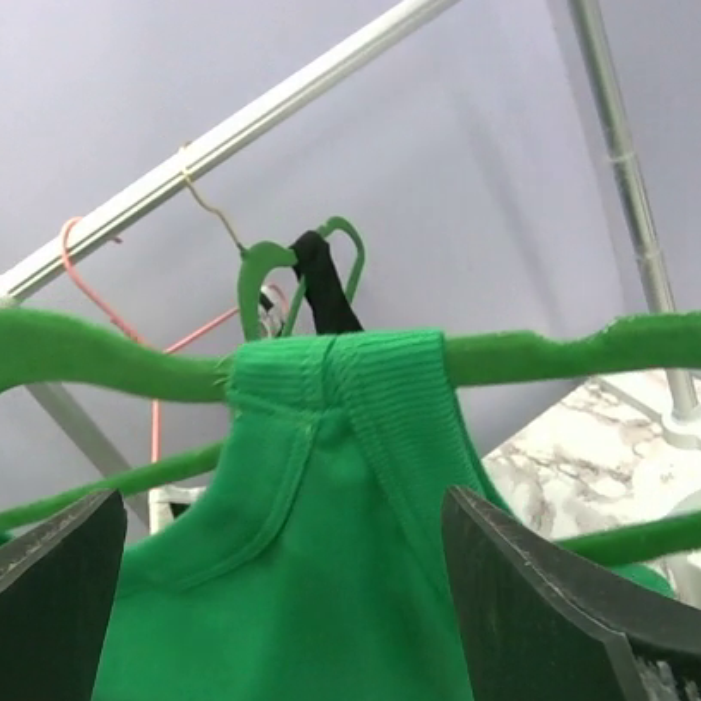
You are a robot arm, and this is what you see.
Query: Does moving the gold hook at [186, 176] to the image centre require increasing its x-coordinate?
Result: Yes
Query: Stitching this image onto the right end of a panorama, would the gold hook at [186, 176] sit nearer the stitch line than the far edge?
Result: Yes
